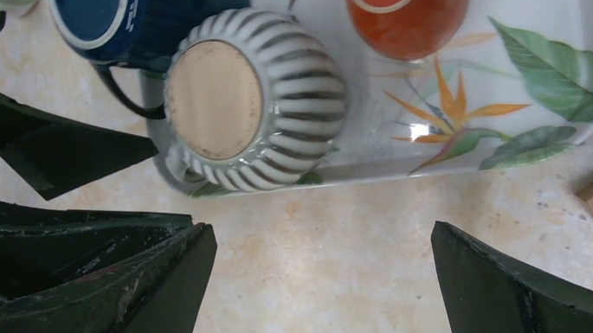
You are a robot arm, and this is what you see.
**Seen by the camera, which item is not farther left, the blue mug near (126,10) or the orange mug near (407,2)?**
the orange mug

**Suppose a half-photo thumbnail must exclude the part of the leaf-patterned tray near (504,99). Which half, right or left, should it show?**
left

**Suppose the leaf-patterned tray near (504,99) gets flicked horizontally so it crosses the whole picture before leaving. Does it go left or right?**
left

**Would light from a torch held at the blue mug near (126,10) have to travel left or right across the picture to reach the orange mug near (407,2)?**
right

